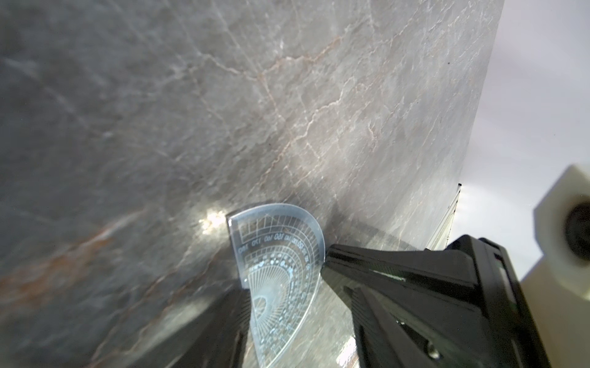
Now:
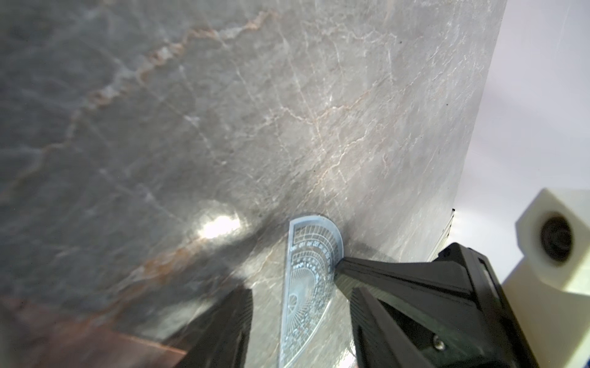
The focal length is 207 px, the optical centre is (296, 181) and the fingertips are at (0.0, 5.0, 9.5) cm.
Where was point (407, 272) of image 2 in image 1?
[405, 262]
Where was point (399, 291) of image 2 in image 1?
[389, 290]
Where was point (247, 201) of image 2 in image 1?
[165, 187]
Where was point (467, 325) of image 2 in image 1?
[464, 333]
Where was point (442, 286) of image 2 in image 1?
[443, 279]
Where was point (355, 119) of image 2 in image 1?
[324, 75]
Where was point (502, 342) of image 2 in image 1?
[511, 356]
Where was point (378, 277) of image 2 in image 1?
[366, 272]
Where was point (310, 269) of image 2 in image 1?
[278, 265]
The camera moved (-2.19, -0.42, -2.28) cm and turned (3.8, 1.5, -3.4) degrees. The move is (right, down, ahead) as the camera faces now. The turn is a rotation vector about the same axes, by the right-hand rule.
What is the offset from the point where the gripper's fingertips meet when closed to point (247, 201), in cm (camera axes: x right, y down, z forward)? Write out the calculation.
In image 1: (165, 187)
Lens distortion: small
Without the rotation = (165, 187) rotated by (-3.8, -1.5, 3.4) degrees = (156, 193)
Disparity in x = 156 - 247 = -91 px
Pixels from centre = 156 - 296 = -140 px
Depth = (focal length * move right - pixels from centre * move ahead) / disparity = (207 * (-2.19) - (-140) * (-2.28)) / (-91) = (-453.33 - 319.2) / (-91) = -772.53 / (-91) = 8.5 cm
Right of the camera = (x - centre x) * depth / focal length = (247 - 296) * 8.5 / 207 = -2.0 cm
Down from the camera = (y - centre y) * depth / focal length = (201 - 181) * 8.5 / 207 = 0.8 cm
From the fingertips = (right, down, depth) - fingertips = (-2.0, 0.8, 8.5) - (0.0, 5.0, 9.5) = (-2.0, -4.2, -1.0) cm
Between the fingers? no
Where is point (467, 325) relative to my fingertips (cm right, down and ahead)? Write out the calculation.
In image 1: (464, 333)
Lens distortion: small
Without the rotation = (464, 333) rotated by (-3.8, -1.5, 3.4) degrees = (454, 362)
Disparity in y = 362 - 325 = 37 px
Pixels from centre = 362 - 181 = 181 px
Depth = (focal length * move down - pixels from centre * move ahead) / disparity = (207 * (-0.42) - 181 * (-2.28)) / 37 = (-86.94 - (-412.68)) / 37 = 325.74 / 37 = 8.8 cm
Right of the camera: about 7.3 cm
Down from the camera: about 5.8 cm
From the fingertips = (right, down, depth) - fingertips = (7.3, 5.8, 8.8) - (0.0, 5.0, 9.5) = (7.3, 0.8, -0.7) cm
Between the fingers? no
